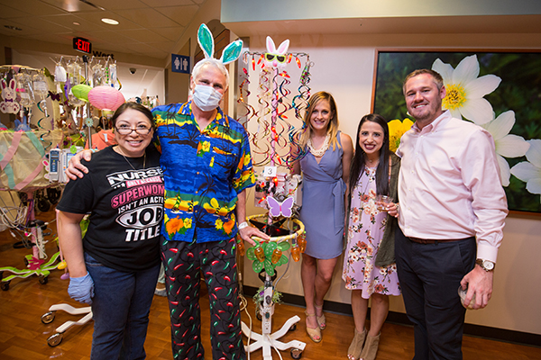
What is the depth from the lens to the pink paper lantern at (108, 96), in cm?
170.5
